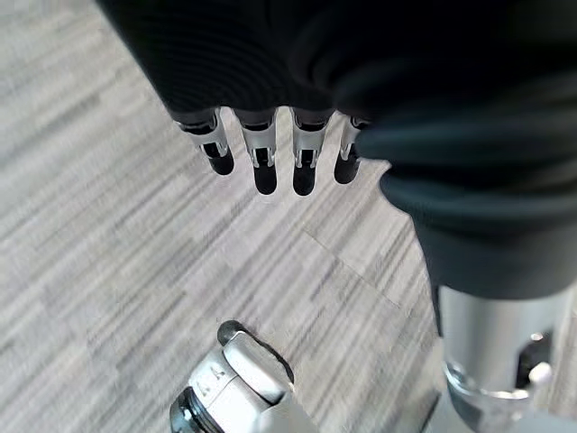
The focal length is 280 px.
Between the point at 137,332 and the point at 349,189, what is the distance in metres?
0.550

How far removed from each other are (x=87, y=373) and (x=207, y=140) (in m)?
0.555

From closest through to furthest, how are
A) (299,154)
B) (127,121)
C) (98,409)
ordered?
(299,154), (98,409), (127,121)

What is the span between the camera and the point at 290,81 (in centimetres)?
7.3

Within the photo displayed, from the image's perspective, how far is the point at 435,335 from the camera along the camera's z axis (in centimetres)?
65.7

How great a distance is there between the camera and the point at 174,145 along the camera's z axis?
0.632 meters

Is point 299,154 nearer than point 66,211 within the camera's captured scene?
Yes

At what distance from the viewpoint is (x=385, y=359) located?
613 mm

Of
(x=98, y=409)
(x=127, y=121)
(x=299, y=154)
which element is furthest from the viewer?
(x=127, y=121)

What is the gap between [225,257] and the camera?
0.592 metres

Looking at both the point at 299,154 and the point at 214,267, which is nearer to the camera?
the point at 299,154

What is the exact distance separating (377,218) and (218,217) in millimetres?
384

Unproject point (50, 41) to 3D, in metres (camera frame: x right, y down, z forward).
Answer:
(-0.551, -0.431, 0.627)

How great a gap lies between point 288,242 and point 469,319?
570 millimetres

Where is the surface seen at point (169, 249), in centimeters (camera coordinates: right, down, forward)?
(-25.4, 3.4, 57.1)

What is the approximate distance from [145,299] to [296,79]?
572 mm

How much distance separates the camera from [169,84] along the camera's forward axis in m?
0.077

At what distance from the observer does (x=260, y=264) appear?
0.605m

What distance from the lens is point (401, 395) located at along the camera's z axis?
0.600 metres

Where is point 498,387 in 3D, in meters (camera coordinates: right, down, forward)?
(0.053, 0.041, 0.074)

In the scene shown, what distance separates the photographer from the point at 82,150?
1.918 feet

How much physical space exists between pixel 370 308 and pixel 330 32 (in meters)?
0.643

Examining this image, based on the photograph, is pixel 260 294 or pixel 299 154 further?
pixel 260 294
